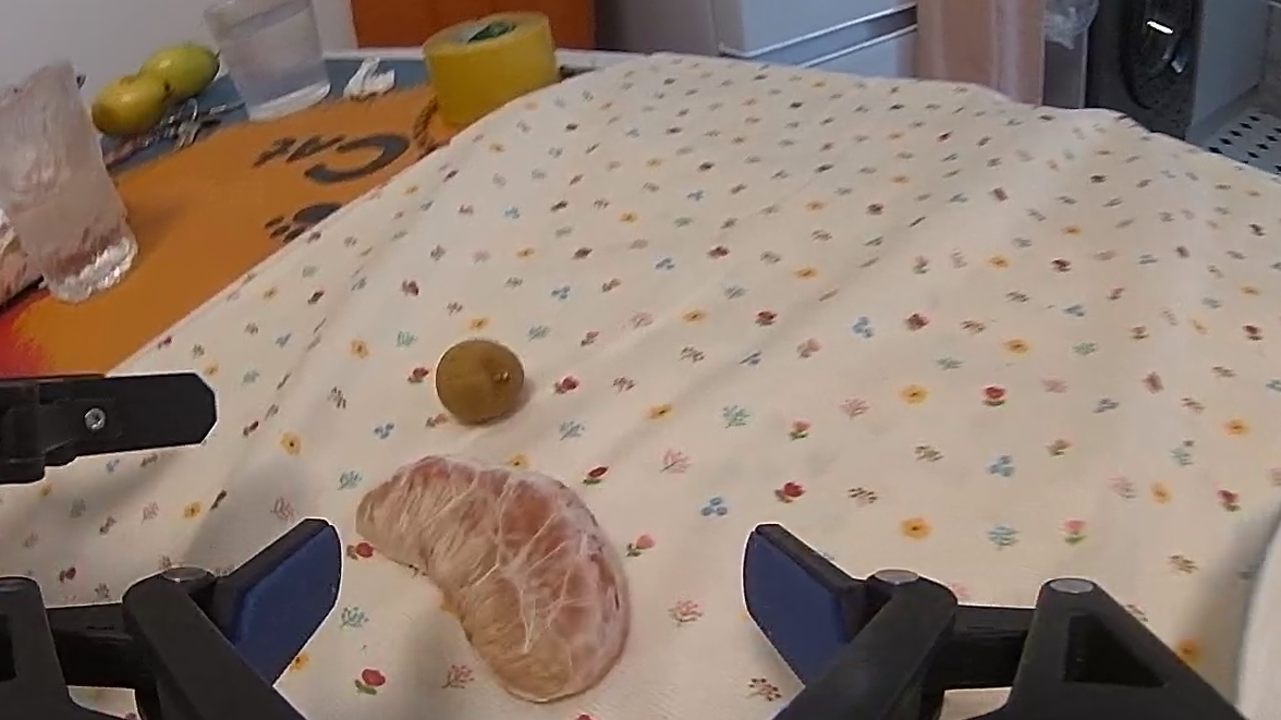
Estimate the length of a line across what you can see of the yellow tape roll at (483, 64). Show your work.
Real size ≈ 7.7 cm
Edge pixels: (432, 84), (553, 46)
Size in pixels = √((553 − 432)² + (84 − 46)²) = 127 px
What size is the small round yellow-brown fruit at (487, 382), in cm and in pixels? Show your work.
Real size ≈ 2.9 cm
Edge pixels: (434, 382), (523, 382)
Size in pixels = 523 − 434 = 89 px
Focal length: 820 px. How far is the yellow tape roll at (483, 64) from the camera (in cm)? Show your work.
Distance = focal length × real size / size in pixels = 820 × 7.7 / 127 = 49.7 cm
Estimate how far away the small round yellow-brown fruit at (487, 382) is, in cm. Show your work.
Distance = focal length × real size / size in pixels = 820 × 2.9 / 89 = 26.7 cm
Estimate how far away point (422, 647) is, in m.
0.196
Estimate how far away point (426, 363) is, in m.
0.292
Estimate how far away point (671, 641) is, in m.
0.184
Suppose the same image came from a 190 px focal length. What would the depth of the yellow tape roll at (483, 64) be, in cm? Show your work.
Distance = focal length × real size / size in pixels = 190 × 7.7 / 127 = 11.5 cm
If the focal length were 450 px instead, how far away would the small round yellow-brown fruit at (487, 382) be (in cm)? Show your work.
Distance = focal length × real size / size in pixels = 450 × 2.9 / 89 = 14.7 cm
